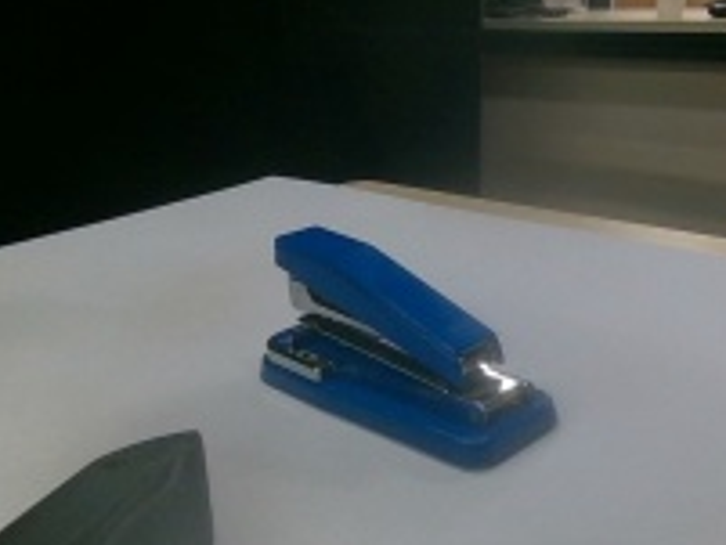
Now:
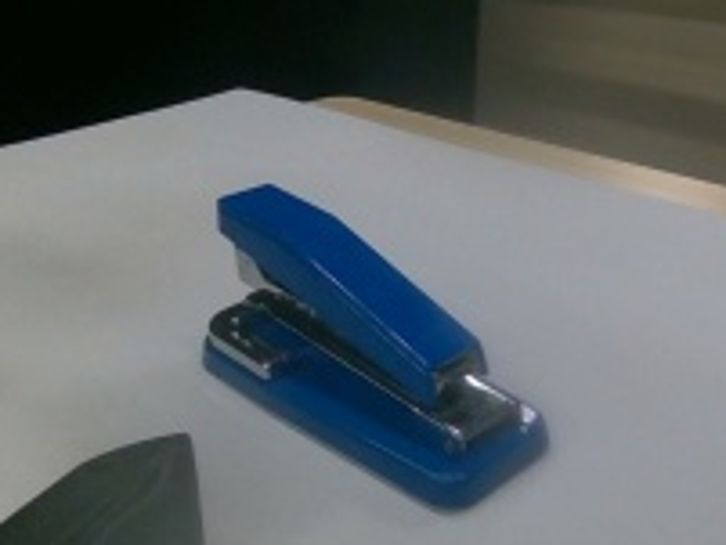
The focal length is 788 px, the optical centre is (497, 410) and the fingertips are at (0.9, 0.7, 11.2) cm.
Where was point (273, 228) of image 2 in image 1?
[322, 256]
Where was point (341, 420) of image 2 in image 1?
[382, 407]
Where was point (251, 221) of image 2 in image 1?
[303, 252]
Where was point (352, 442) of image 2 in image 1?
[391, 423]
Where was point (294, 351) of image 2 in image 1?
[340, 357]
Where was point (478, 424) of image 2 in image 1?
[499, 399]
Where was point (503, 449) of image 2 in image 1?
[523, 419]
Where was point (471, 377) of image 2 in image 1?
[490, 367]
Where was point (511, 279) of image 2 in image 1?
[523, 306]
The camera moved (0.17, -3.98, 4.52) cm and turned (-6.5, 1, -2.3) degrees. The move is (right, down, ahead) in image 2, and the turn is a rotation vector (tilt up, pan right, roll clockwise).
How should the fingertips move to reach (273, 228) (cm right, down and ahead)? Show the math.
In image 1: (322, 256)
Lens distortion: small
Without the rotation = (322, 256) rotated by (6.5, -1, 2.3) degrees = (310, 152)
Parallax in y = 152 - 228 = -76 px
Pixels from centre = 152 - 410 = -258 px
Depth = (focal length * move down - pixels from centre * move ahead) / parallax = (788 * (-3.98) - (-258) * 4.52) / (-76) = (-3136.24 - (-1166.16)) / (-76) = -1970.08 / (-76) = 25.9 cm
Right of the camera = (x - centre x) * depth / focal length = (273 - 497) * 25.9 / 788 = -7.4 cm
Down from the camera = (y - centre y) * depth / focal length = (228 - 410) * 25.9 / 788 = -6.0 cm
Offset = (right, down, depth) - fingertips = (-7.4, -6.0, 25.9) - (0.9, 0.7, 11.2) = (-8.3, -6.7, 14.7) cm
Between the fingers? no
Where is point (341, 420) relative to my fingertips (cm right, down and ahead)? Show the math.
In image 1: (382, 407)
Lens distortion: small
Without the rotation = (382, 407) rotated by (6.5, -1, 2.3) degrees = (369, 312)
Parallax in y = 312 - 420 = -108 px
Pixels from centre = 312 - 410 = -98 px
Depth = (focal length * move down - pixels from centre * move ahead) / parallax = (788 * (-3.98) - (-98) * 4.52) / (-108) = (-3136.24 - (-442.96)) / (-108) = -2693.28 / (-108) = 24.9 cm
Right of the camera = (x - centre x) * depth / focal length = (341 - 497) * 24.9 / 788 = -4.9 cm
Down from the camera = (y - centre y) * depth / focal length = (420 - 410) * 24.9 / 788 = 0.3 cm
Offset = (right, down, depth) - fingertips = (-4.9, 0.3, 24.9) - (0.9, 0.7, 11.2) = (-5.8, -0.4, 13.7) cm
Between the fingers? no
